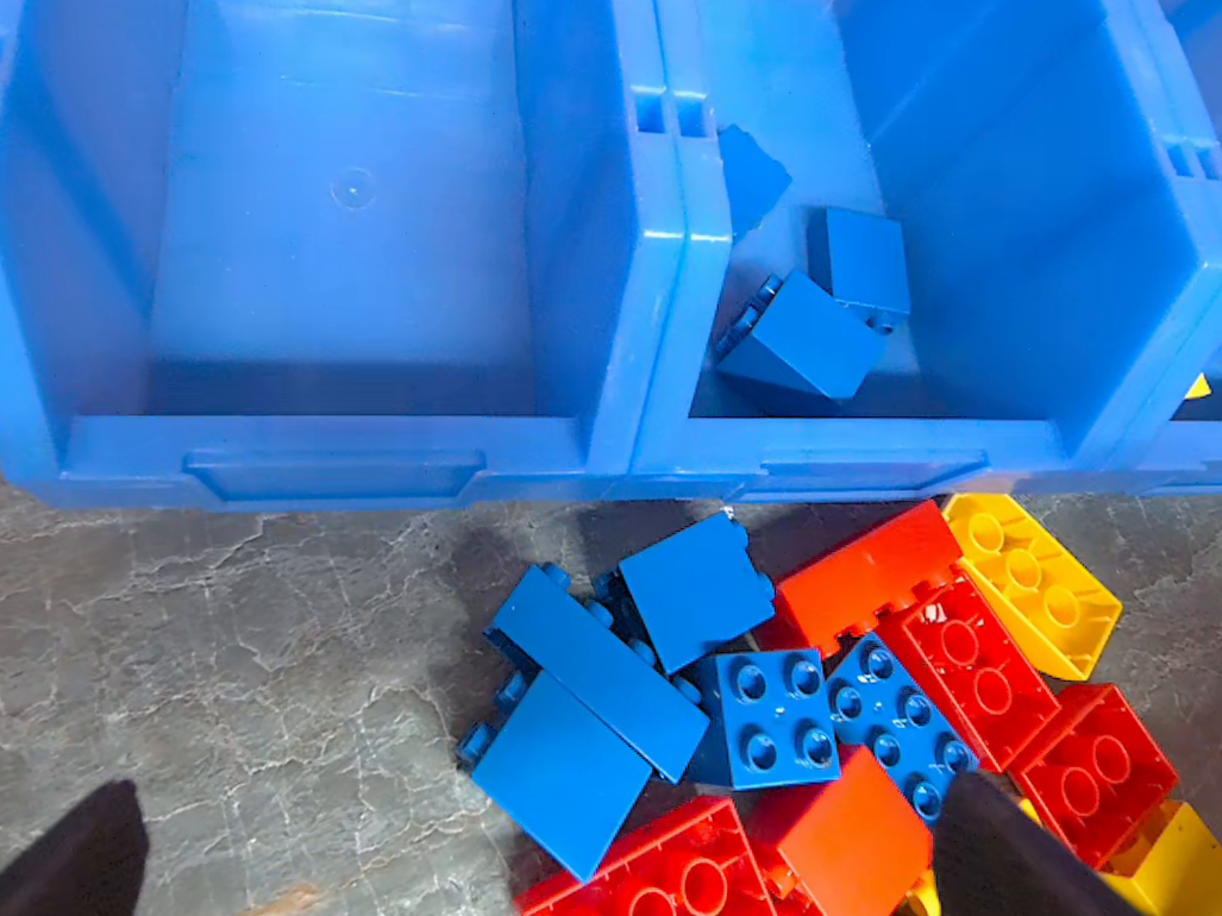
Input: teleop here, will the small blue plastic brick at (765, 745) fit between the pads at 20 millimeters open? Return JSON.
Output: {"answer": false}
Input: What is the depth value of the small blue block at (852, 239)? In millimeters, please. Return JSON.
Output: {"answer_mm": 308}
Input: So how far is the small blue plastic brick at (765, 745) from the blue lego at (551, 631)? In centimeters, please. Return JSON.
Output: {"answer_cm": 6.3}
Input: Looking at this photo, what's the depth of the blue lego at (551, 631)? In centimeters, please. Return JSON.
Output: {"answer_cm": 22.1}
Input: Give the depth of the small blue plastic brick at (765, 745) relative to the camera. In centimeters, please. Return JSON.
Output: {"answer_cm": 21.4}
